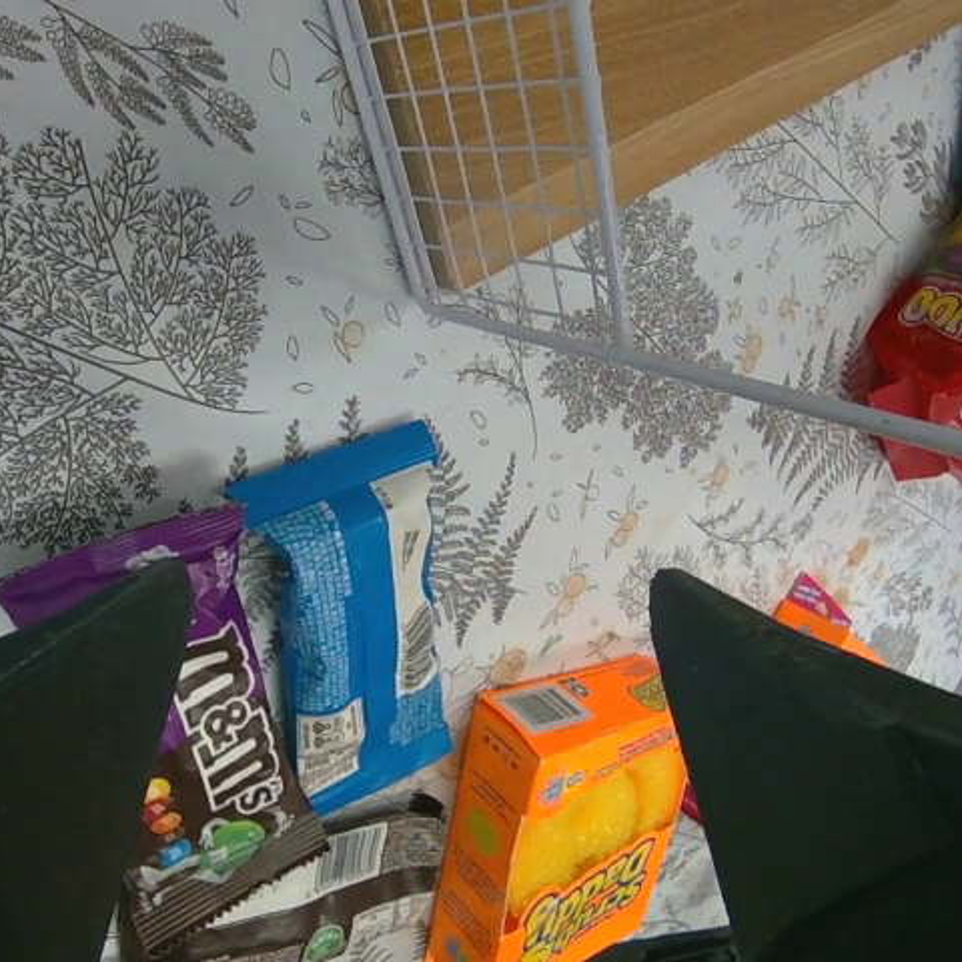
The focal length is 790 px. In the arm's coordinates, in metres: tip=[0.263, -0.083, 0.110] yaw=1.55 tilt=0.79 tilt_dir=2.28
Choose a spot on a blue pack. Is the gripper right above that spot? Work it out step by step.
Blue pack: pixel (345, 512)
Going straight down, the gripper lands at: (222, 454)
Error right in the picture ≈ 0.028 m
Error up in the picture ≈ -0.017 m
Picture right, in the arm's axes = (cos(yaw), sin(yaw)) = (cos(1.55), sin(1.55)) = (0.021, 1.000)
Picture up, in the arm's axes = (-sin(yaw), cos(yaw)) = (-1.000, 0.021)
Move = error right × picture right + error up × picture up = 0.028 × (0.021, 1.000) + (-0.017) × (-1.000, 0.021) = (0.018, 0.028) m
Target = tip + move = (0.263, -0.083) + (0.018, 0.028) = (0.281, -0.055) m
Length of the move = √(0.018² + 0.028²) = 0.033 m
Lined up (within 0.02 m)? 0.033 ≥ 0.02, so no
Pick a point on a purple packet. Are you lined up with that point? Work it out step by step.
Purple packet: pixel (229, 820)
Going straight down, the gripper lands at: (222, 454)
Error right in the picture ≈ -0.014 m
Error up in the picture ≈ -0.115 m
Picture right, in the arm's axes = (cos(yaw), sin(yaw)) = (cos(1.55), sin(1.55)) = (0.021, 1.000)
Picture up, in the arm's axes = (-sin(yaw), cos(yaw)) = (-1.000, 0.021)
Move = error right × picture right + error up × picture up = -0.014 × (0.021, 1.000) + (-0.115) × (-1.000, 0.021) = (0.115, -0.016) m
Target = tip + move = (0.263, -0.083) + (0.115, -0.016) = (0.378, -0.099) m
Length of the move = √(0.115² + (-0.016)²) = 0.116 m
Lined up (within 0.02 m)? 0.116 ≥ 0.02, so no
